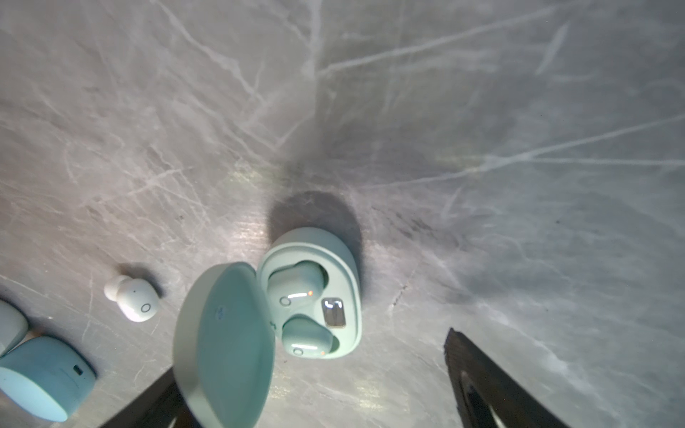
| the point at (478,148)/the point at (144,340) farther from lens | the point at (144,340) |
